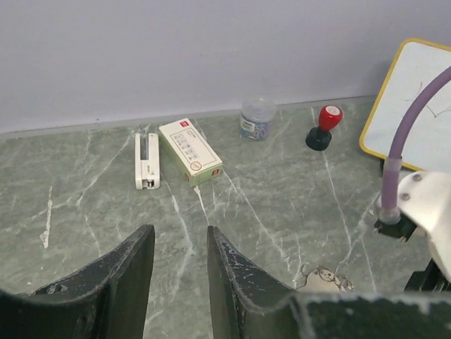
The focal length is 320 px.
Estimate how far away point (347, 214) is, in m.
0.484
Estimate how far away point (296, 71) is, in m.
0.602
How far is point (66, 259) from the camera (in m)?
0.415
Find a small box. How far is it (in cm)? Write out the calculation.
Pixel: (199, 164)
Edges: (174, 160), (205, 141)
Span in the image = √((205 - 174)² + (160 - 141)²) = 36 px
Actual span ≈ 5.8 cm
Distance from the camera = focal length × actual span / span in the image = 320 × 5.8 / 36 = 51.6 cm
